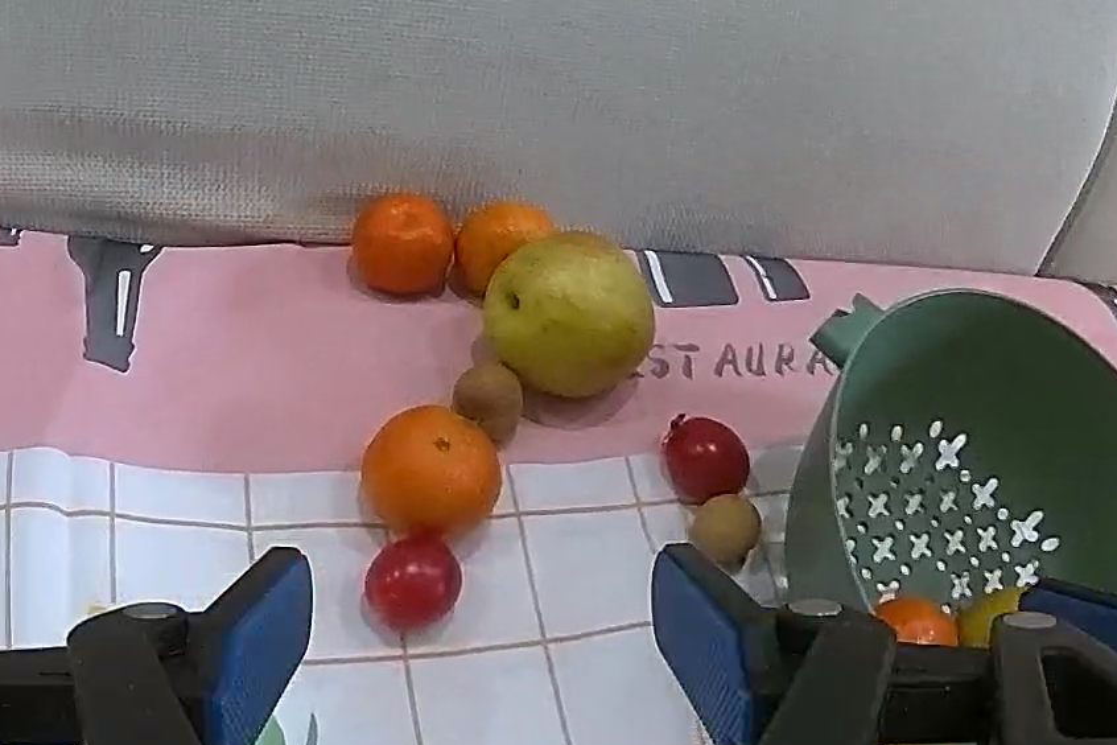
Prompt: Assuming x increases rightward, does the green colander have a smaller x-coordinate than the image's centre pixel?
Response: No.

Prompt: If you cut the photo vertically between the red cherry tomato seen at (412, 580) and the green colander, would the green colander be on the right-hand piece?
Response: Yes.

